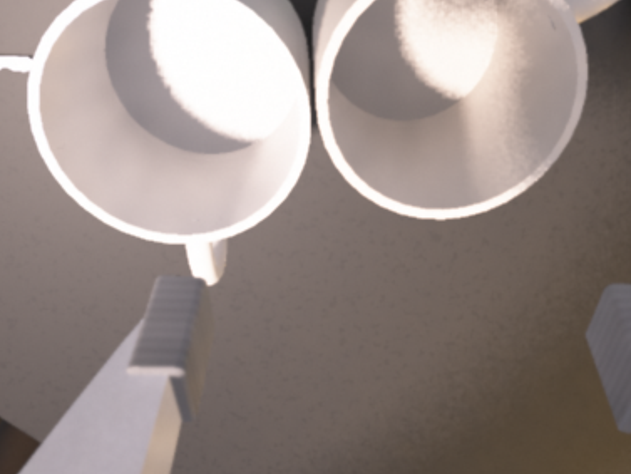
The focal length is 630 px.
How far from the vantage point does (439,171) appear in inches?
9.37

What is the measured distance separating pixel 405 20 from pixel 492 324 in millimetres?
178

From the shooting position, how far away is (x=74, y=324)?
0.349 m

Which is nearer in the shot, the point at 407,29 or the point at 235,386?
the point at 407,29

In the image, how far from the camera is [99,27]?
0.253 m

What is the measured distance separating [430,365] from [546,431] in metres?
0.097

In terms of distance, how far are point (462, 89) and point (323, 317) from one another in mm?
145

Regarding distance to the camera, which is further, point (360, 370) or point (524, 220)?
point (360, 370)

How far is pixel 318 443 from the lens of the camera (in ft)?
1.309

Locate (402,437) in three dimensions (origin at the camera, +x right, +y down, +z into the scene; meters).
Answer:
(0.055, 0.127, 0.398)

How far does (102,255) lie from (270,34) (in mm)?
180

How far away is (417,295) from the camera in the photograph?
344 millimetres

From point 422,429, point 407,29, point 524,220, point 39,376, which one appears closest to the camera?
point 407,29

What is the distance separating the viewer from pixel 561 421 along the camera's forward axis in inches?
15.52

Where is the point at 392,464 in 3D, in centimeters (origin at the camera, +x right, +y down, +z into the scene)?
(5.0, 14.8, 41.1)

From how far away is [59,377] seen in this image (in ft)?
1.208

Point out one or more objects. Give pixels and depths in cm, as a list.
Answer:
- mug (456, 66): 27.7 cm

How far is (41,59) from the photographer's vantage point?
0.197 m
